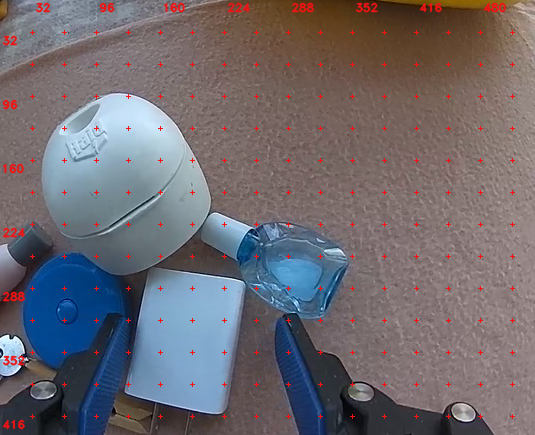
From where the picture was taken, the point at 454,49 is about 17.6cm away.
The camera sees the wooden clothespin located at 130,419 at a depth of 11.1cm.
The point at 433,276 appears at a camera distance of 13.7cm.
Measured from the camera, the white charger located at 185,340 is 10.9cm away.
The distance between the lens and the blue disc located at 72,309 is 12.2cm.
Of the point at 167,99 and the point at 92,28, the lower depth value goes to the point at 167,99.
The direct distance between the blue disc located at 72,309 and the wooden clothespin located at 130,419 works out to 4.9cm.
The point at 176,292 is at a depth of 11.4cm.
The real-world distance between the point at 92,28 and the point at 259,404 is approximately 23.7cm.
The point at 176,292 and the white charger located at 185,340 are 1.6cm apart.
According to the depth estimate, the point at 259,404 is 12.3cm from the camera.
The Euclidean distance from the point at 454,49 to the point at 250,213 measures 15.8cm.
